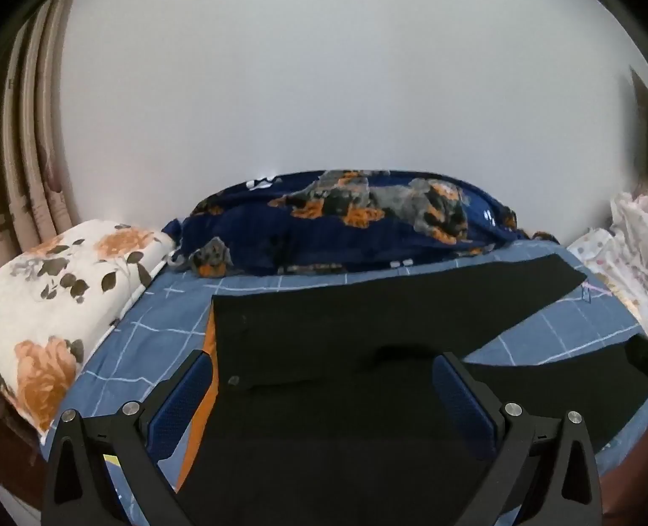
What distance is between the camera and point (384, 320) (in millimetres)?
349

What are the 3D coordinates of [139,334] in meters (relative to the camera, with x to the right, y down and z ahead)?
(-0.324, 0.122, 0.359)

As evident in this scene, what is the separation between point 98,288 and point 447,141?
2.890ft

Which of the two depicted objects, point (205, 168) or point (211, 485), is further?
point (205, 168)

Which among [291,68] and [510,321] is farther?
[291,68]

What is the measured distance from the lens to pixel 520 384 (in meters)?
0.23

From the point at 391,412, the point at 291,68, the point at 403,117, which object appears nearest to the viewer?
the point at 391,412

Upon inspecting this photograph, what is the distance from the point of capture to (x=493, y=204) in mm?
598

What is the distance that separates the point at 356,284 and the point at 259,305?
164 mm

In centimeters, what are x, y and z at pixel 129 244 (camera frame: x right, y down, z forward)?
(-48.3, -5.3, 51.6)

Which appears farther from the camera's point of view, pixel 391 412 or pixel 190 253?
pixel 190 253

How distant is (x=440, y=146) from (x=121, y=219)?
0.96 metres

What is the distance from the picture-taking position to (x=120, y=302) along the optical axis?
1.357ft

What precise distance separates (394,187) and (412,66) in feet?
1.09

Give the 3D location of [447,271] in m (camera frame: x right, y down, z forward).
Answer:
(0.238, 0.014, 0.461)

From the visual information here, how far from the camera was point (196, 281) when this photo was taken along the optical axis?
0.50m

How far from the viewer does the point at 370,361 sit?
0.29 meters

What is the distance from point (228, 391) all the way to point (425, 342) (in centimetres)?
24.9

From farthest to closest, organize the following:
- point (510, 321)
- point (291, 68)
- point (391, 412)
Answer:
point (291, 68) > point (510, 321) > point (391, 412)

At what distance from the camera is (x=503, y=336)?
31.5 cm

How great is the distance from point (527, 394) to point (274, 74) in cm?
76.2

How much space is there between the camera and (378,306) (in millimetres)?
376

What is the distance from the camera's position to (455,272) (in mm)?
455
